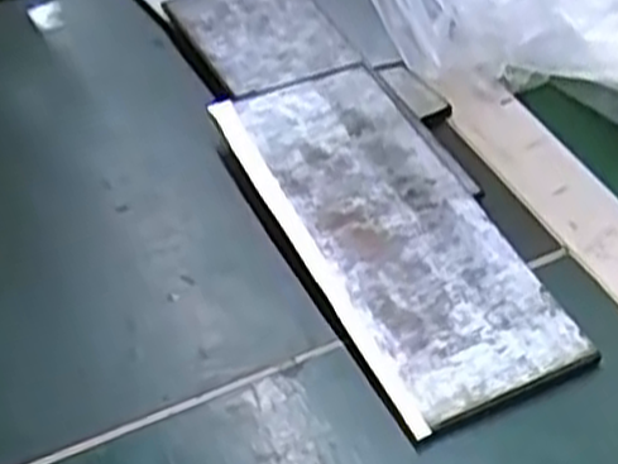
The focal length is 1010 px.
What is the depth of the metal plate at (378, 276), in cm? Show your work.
Edge pixels: (291, 83), (501, 400)
Real size ≈ 16.6 cm
Apparent size = √((501 − 291)² + (400 − 83)²) = 380 px
Distance = focal length × real size ÷ apparent size = 1010 × 16.6 ÷ 380 = 44.1 cm
